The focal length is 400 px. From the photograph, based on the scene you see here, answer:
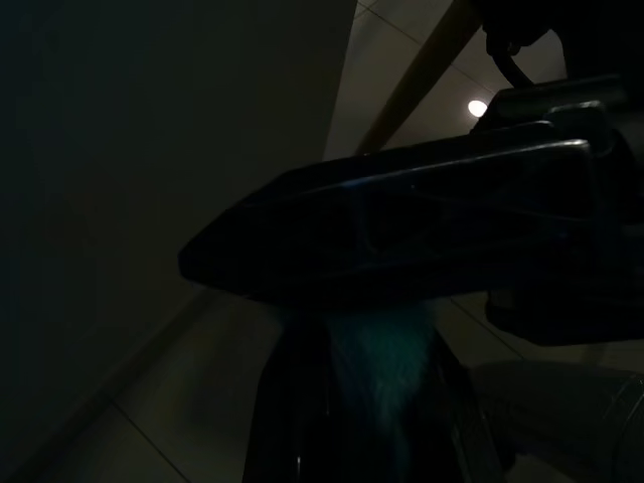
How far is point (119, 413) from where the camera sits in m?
0.703

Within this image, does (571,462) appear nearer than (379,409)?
No

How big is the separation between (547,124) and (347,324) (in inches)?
2.04

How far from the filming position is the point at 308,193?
2.66 inches

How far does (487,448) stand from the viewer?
65 mm

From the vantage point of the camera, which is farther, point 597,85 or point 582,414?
point 582,414

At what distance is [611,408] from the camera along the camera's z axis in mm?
285

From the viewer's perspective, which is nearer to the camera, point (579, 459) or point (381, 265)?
point (381, 265)

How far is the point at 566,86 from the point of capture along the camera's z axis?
3.47 inches

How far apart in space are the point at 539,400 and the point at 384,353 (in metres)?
0.333

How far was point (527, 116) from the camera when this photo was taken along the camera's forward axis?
3.24 inches

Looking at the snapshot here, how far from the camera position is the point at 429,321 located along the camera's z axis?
0.245ft

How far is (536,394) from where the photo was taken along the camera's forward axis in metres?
0.339

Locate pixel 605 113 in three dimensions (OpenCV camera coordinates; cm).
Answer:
(5.5, -2.5, 7.8)

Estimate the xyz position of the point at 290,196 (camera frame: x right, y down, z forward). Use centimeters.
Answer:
(-0.5, -0.8, 6.8)

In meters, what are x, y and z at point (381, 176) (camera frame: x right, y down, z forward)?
(0.010, -0.010, 0.064)

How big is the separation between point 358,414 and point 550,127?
61mm

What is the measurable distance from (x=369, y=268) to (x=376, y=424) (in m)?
0.026

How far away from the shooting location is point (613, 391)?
0.290 meters

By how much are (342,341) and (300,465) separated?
2.1 centimetres

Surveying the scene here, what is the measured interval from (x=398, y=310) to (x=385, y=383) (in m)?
0.013
